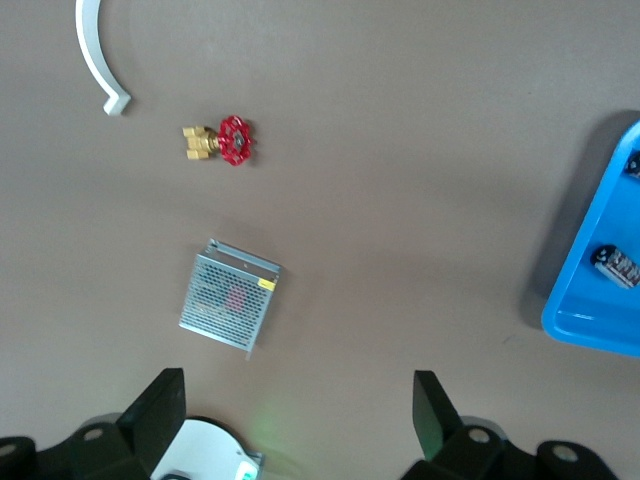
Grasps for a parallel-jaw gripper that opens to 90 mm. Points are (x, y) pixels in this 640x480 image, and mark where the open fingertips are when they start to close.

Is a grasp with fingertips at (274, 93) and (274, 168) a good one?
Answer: No

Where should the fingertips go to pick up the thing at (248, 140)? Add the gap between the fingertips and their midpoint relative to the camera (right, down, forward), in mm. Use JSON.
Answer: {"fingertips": [[212, 141], [261, 143]], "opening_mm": 55, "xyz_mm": [-94, -111, 423]}

